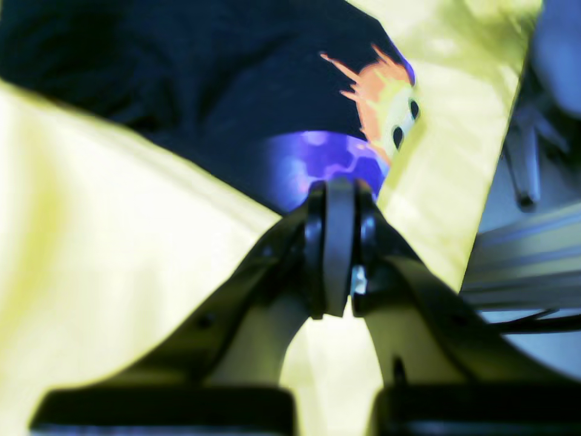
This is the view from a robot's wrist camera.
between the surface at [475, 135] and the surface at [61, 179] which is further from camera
surface at [475, 135]
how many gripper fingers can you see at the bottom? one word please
two
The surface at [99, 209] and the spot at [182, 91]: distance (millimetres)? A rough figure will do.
90
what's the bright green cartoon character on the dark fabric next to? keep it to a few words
it's orange, not green; next to a purple patch
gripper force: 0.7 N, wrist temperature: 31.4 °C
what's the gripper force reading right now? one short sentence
the gripper force is 0.7 N.
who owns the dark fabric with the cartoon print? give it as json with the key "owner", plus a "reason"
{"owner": null, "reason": "can't tell from a photo who owns the fabric"}
